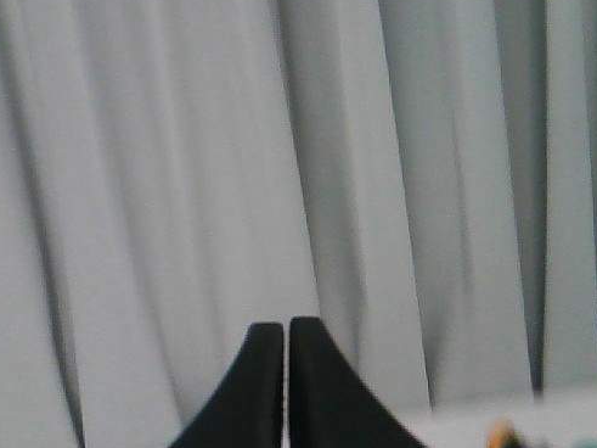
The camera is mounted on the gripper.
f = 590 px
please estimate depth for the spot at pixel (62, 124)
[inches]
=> 23.8 inches.
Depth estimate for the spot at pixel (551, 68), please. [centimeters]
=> 60.7 centimeters.
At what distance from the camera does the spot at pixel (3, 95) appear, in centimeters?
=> 61.6 centimeters.
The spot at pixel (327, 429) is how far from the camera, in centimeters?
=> 7.9 centimeters.
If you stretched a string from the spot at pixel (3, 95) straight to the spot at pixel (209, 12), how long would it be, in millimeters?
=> 230 millimeters.
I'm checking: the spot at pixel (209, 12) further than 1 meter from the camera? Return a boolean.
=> False
